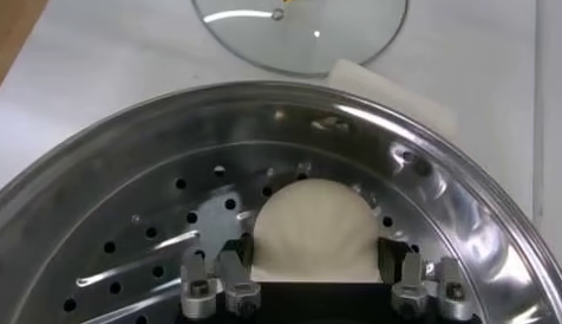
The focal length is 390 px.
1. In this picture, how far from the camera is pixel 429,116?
0.216 m.
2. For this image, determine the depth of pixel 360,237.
0.226 m.
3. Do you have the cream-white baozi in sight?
Yes.
